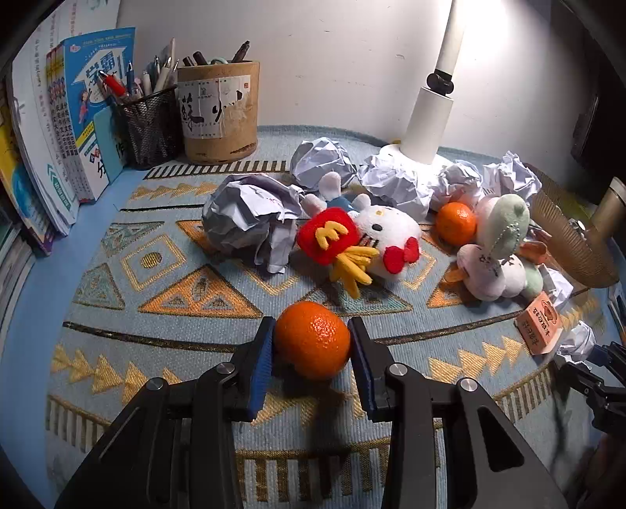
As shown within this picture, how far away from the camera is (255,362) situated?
0.082 meters

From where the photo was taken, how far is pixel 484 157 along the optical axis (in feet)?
1.120

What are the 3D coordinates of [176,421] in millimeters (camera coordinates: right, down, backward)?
(-47, 56, -61)

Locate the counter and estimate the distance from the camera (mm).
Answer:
(164, 313), 132 mm

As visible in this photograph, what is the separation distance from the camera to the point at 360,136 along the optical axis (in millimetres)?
324

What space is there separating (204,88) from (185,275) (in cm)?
18.7

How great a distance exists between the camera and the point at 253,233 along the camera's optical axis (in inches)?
5.49

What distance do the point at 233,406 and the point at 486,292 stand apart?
0.178m

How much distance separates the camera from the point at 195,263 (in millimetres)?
160

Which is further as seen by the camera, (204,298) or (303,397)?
(204,298)

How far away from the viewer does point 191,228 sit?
0.598ft

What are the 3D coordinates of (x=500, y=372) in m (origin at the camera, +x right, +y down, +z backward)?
(0.140, 0.082, -0.122)

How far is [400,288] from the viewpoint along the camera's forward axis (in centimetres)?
16.5

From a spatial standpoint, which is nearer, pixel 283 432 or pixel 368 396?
pixel 368 396

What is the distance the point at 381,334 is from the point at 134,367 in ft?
0.510

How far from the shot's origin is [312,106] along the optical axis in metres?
0.288

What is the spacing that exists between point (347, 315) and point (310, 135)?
27.4cm

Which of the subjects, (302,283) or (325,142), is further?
(325,142)
